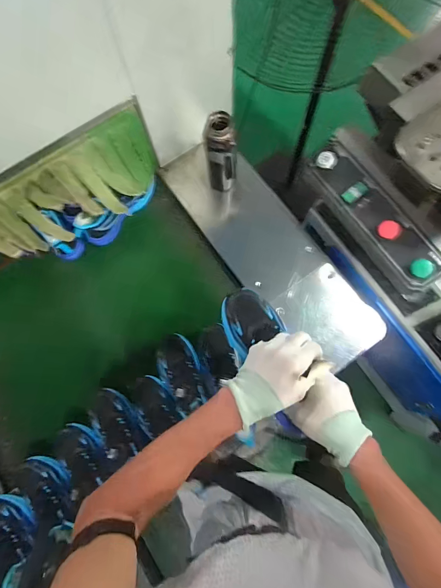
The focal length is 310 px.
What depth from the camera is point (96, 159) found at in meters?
0.778

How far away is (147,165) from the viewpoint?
0.907 metres

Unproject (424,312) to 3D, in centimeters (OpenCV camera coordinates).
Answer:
(59.1, 5.3, 89.6)

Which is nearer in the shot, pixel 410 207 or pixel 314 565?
pixel 314 565

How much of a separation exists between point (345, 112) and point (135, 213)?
0.859 meters

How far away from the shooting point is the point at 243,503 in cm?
50.4

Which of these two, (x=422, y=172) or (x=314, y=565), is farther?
(x=422, y=172)

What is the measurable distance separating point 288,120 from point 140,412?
1.509 m

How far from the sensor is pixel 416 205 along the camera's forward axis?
0.711 meters

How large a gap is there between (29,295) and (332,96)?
1271 millimetres

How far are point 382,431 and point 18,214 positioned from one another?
1.636 metres

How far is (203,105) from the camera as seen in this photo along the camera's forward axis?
86.9 centimetres

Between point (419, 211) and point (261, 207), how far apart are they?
1.307 feet

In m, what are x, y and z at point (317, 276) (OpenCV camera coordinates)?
(0.271, -0.050, 0.866)

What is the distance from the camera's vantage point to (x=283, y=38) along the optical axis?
90.3 centimetres

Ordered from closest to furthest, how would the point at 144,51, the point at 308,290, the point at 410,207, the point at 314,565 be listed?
1. the point at 314,565
2. the point at 144,51
3. the point at 410,207
4. the point at 308,290

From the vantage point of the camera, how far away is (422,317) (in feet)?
2.975

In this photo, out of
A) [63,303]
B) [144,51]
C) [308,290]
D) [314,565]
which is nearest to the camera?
[314,565]

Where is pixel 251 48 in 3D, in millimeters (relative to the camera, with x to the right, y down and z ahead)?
(96, -760, 960)

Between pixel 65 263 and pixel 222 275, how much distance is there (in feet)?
1.602

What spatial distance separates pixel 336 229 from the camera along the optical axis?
40.14 inches

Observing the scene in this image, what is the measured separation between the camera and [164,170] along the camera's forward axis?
97.0 cm

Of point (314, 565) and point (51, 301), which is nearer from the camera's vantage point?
point (314, 565)
